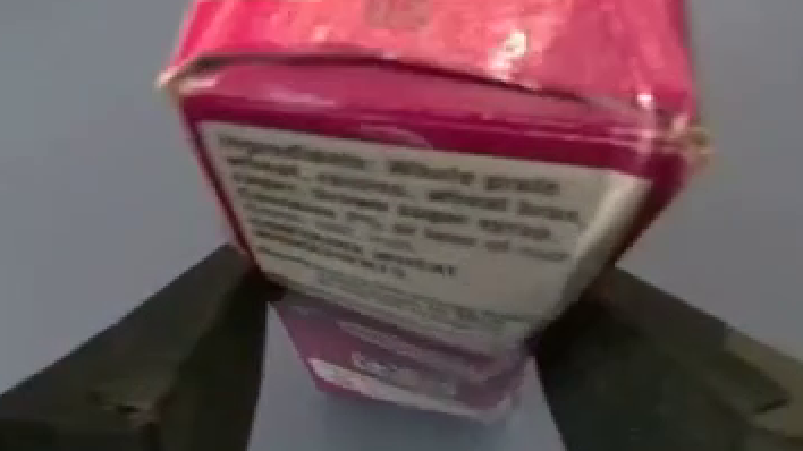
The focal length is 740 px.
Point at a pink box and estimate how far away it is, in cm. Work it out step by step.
Pixel: (427, 75)
Edge pixels: (180, 39), (686, 39)
Size in the image = 686 - 180 = 506 px
Real size ≈ 4.4 cm
Depth = focal length × real size / size in the image = 740 × 4.4 / 506 = 6.4 cm
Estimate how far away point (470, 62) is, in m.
0.060
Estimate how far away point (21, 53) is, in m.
0.202
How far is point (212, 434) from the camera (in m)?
0.075
